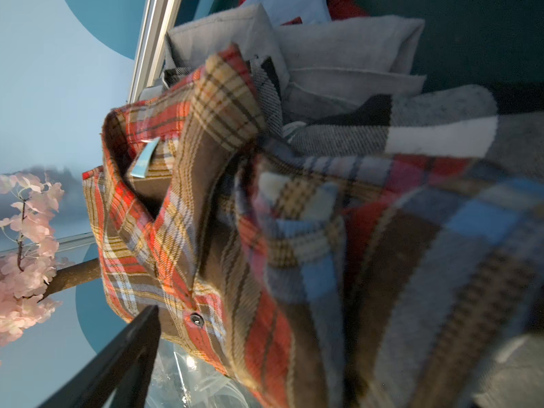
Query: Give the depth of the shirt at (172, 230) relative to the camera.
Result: 0.115 m, roughly.
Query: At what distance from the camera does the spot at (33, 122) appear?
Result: Depth: 0.370 m.
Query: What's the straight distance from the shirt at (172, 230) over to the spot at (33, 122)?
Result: That's roughly 0.482 m.
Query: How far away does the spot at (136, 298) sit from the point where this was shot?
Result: It's roughly 0.190 m from the lens.
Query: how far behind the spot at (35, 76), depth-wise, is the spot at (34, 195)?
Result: Roughly 0.151 m.
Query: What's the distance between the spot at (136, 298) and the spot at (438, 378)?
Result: I get 0.210 m.
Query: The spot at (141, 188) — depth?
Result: The spot at (141, 188) sits about 0.150 m away.
